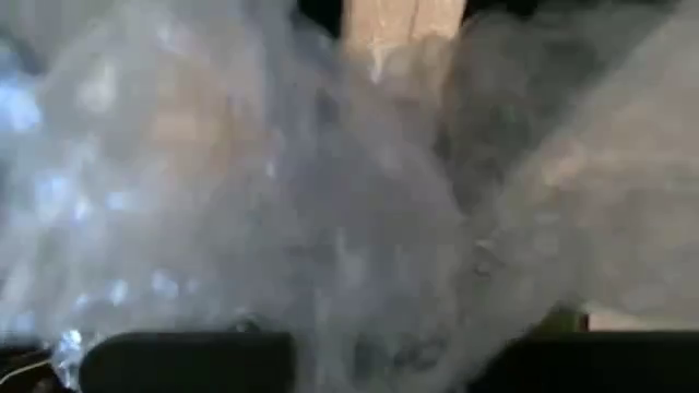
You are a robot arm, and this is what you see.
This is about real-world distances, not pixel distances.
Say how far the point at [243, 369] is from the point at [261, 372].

~2mm

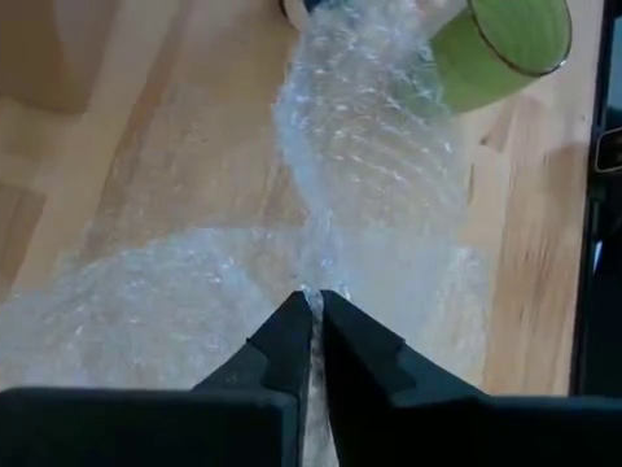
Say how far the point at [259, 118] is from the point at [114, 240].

~132mm

